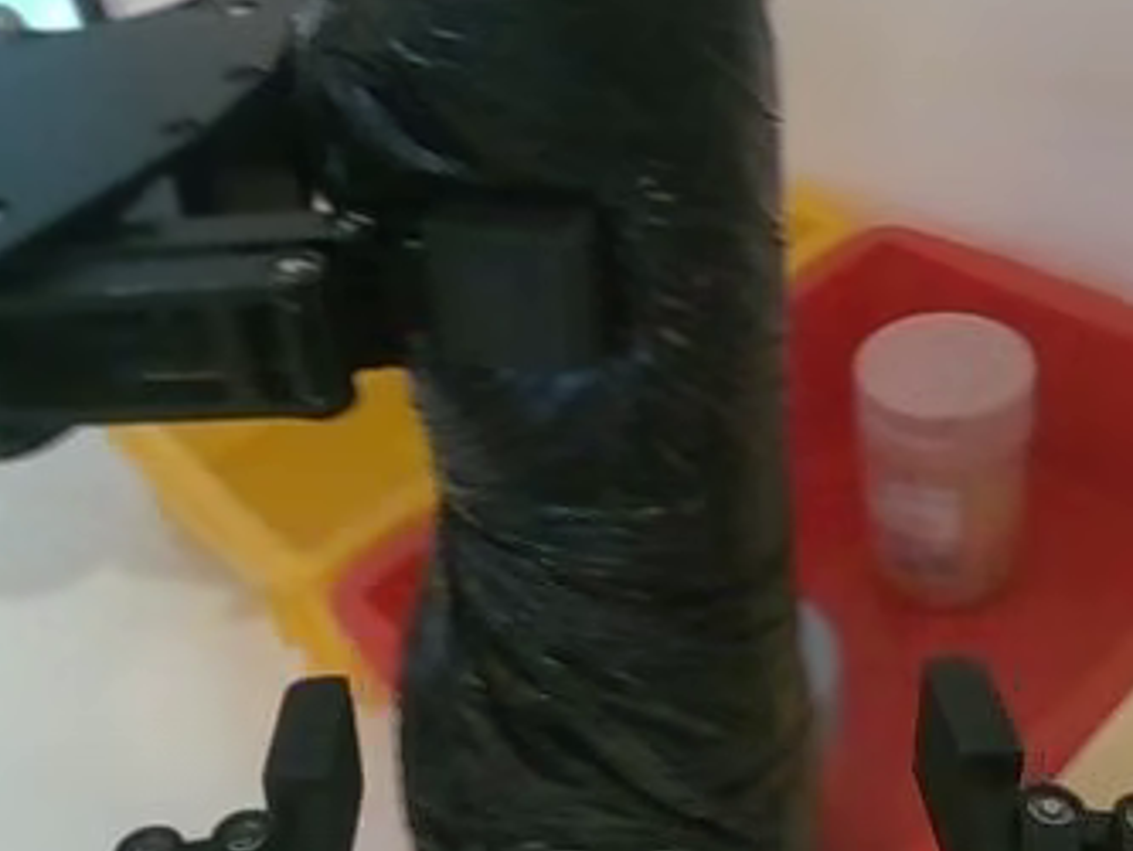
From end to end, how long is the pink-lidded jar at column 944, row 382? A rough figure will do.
88 mm or so.
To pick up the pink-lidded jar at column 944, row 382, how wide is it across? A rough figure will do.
The pink-lidded jar at column 944, row 382: about 44 mm.
